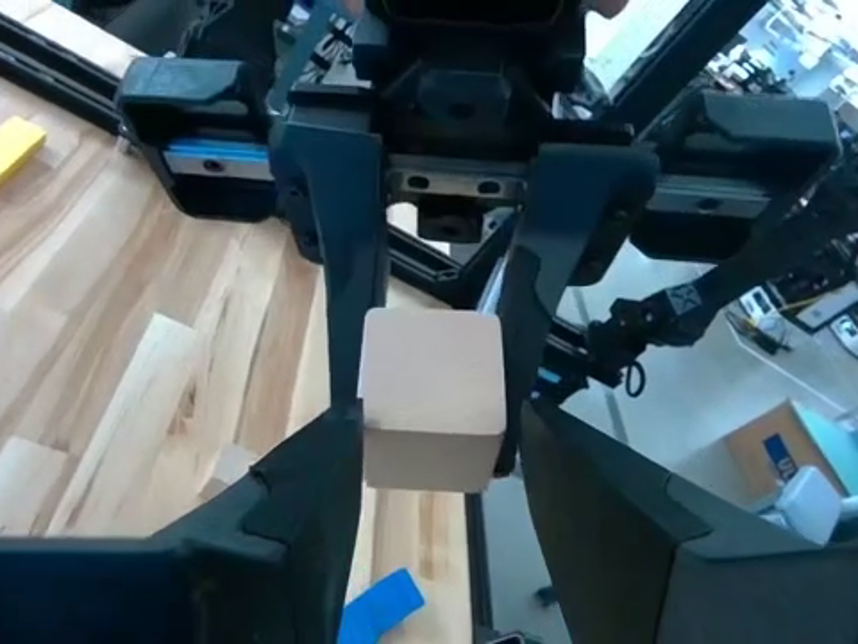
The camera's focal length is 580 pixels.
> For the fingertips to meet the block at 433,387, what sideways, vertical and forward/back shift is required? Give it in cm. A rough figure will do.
0 centimeters to the left, 0 centimeters up, 1 centimeter forward
